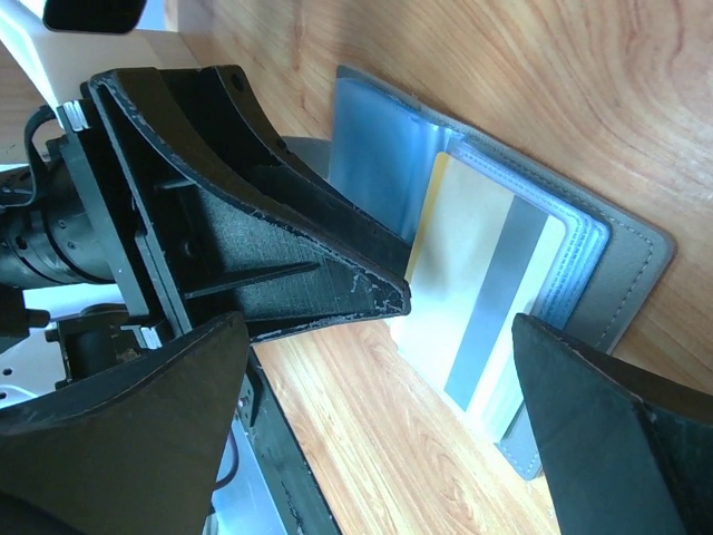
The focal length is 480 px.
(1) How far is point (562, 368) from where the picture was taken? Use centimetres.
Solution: around 10.6cm
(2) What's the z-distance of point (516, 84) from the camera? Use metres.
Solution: around 0.145m
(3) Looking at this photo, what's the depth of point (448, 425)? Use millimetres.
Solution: around 210mm
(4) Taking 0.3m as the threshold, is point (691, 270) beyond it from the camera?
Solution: no
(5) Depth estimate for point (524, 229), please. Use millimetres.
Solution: around 139mm
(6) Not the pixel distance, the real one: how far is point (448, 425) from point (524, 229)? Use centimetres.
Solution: around 10.8cm
